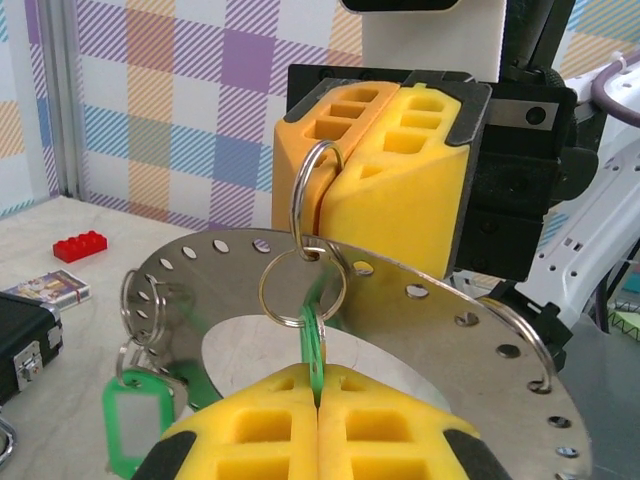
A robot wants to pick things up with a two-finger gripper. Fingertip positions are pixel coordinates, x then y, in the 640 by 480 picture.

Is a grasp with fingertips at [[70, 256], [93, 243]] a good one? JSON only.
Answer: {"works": false, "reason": "too_narrow"}

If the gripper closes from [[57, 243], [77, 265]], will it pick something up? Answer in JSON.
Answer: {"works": true}

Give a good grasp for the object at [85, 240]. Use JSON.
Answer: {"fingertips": [[49, 257], [109, 241]]}

